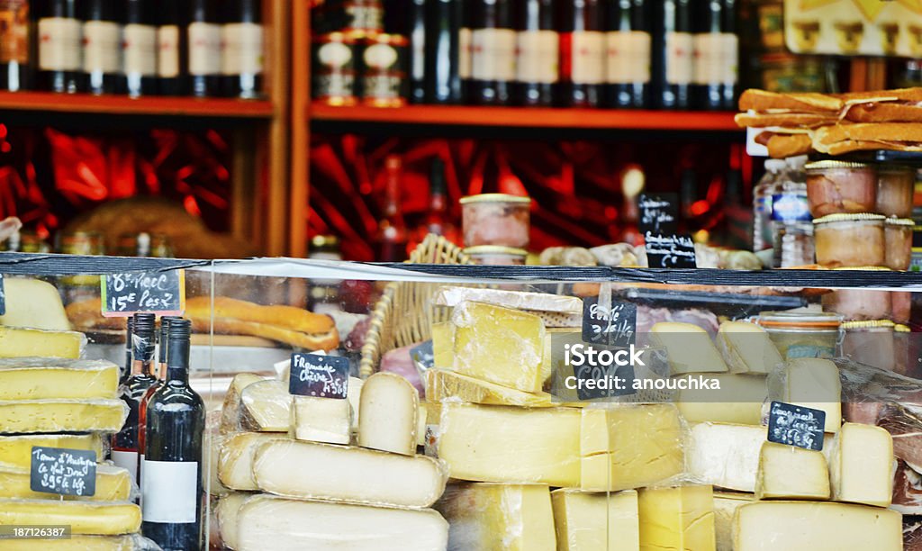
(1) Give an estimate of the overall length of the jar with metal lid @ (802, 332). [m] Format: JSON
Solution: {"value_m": 0.11}
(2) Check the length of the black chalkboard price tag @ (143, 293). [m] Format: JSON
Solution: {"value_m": 0.11}
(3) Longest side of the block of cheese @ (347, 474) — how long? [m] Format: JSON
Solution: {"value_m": 0.24}
